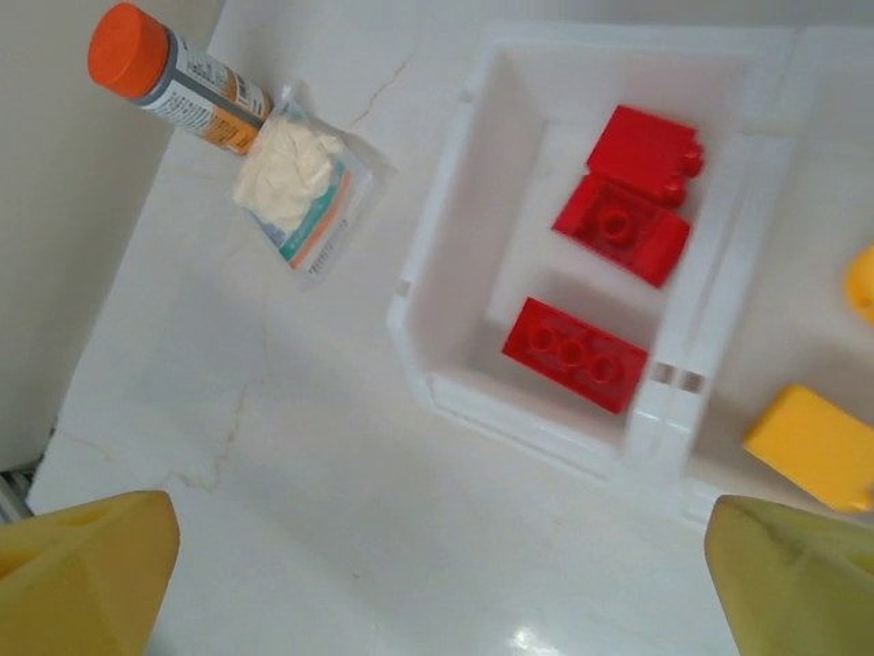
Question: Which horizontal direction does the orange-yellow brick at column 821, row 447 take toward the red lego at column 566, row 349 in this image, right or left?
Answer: left

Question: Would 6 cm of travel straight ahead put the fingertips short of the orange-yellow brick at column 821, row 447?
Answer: yes

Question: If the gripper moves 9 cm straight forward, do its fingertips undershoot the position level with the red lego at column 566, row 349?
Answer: yes

